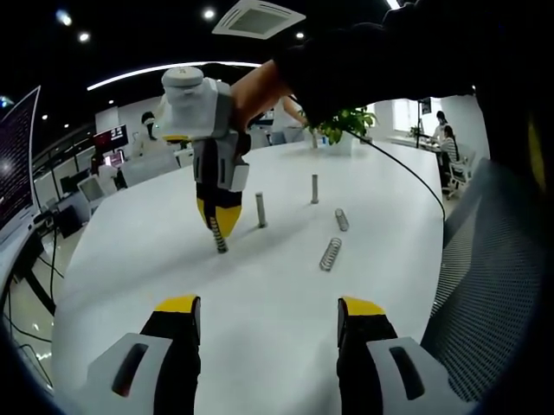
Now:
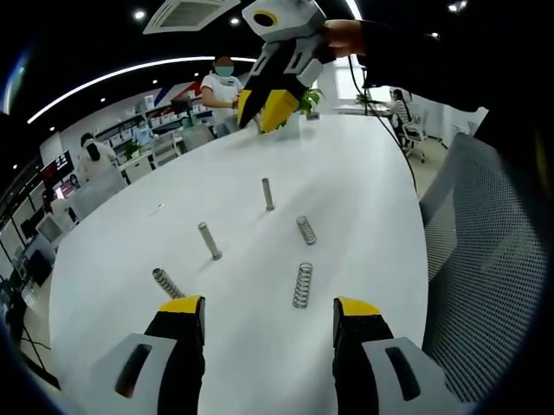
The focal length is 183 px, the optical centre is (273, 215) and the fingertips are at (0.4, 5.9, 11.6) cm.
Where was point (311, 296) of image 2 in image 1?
[335, 265]
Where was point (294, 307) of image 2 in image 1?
[320, 269]
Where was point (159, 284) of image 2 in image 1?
[213, 231]
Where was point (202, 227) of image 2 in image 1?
[258, 195]
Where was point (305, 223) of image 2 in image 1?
[341, 215]
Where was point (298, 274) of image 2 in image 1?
[328, 247]
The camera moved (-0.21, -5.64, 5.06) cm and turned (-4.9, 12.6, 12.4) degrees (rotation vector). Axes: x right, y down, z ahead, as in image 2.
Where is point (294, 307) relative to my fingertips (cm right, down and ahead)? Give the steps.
In image 1: (320, 269)
Lens distortion: too large to triangulate
Estimated depth ≈ 17.0 cm
Right of the camera ≈ 2.2 cm
Down from the camera ≈ 9.4 cm
Offset = (right, down, depth) − fingertips = (2.2, 9.4, 17.0) − (0.4, 5.9, 11.6) = (1.8, 3.5, 5.4) cm
Between the fingers? no
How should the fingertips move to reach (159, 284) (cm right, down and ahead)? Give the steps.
In image 1: (213, 231)
Lens distortion: too large to triangulate
Estimated depth ≈ 16.0 cm
Right of the camera ≈ -12.2 cm
Down from the camera ≈ 7.4 cm
Offset = (right, down, depth) − fingertips = (-12.2, 7.4, 16.0) − (0.4, 5.9, 11.6) = (-12.6, 1.5, 4.4) cm
Between the fingers? no
